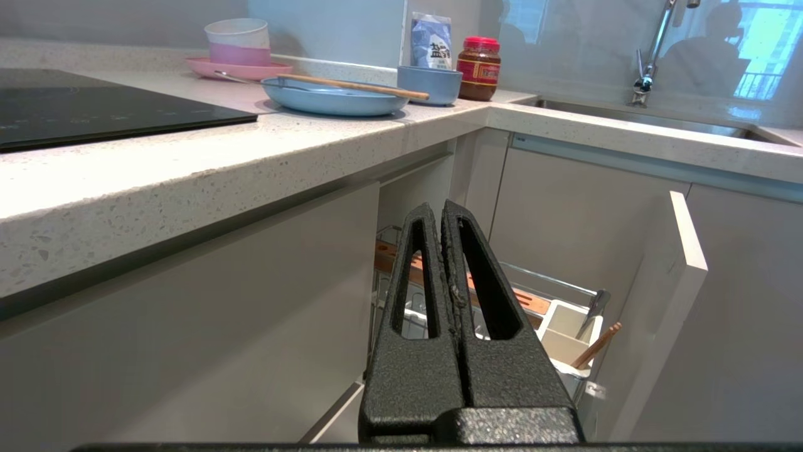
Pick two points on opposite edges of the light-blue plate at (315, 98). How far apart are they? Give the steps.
Real span ≈ 16.1 cm
Edges: (264, 90), (396, 111)
Apparent span = √((396 - 264)² + (111 - 90)²) = 134 px
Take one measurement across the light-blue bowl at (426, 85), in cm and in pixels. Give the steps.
Real span ≈ 10.5 cm
Edges: (397, 82), (459, 89)
Apparent span = √((459 - 397)² + (89 - 82)²) = 62 px
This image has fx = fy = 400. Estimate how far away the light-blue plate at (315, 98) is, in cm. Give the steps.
Distance from the camera = focal length × real span / apparent span = 400 × 16.1 / 134 = 48.1 cm
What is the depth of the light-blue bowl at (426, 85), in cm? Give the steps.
Distance from the camera = focal length × real span / apparent span = 400 × 10.5 / 62 = 67.7 cm
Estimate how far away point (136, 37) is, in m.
0.775
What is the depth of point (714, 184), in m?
0.652
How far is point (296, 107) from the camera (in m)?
0.483
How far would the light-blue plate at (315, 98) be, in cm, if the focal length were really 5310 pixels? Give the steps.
Distance from the camera = focal length × real span / apparent span = 5310 × 16.1 / 134 = 638.0 cm
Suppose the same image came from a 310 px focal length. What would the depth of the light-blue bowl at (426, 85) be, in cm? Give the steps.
Distance from the camera = focal length × real span / apparent span = 310 × 10.5 / 62 = 52.5 cm
